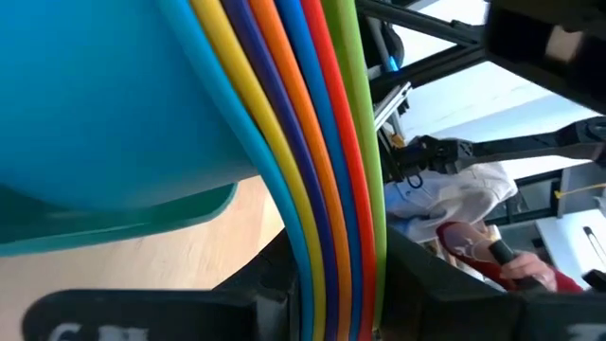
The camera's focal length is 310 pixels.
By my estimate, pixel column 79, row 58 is 70 mm from the camera.
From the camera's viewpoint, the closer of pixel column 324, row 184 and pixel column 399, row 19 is pixel column 324, row 184.
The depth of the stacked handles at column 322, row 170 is 77 mm.
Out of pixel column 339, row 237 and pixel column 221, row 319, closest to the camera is pixel column 221, row 319.
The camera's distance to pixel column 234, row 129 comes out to 69 mm.
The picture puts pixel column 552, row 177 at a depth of 4028 mm.
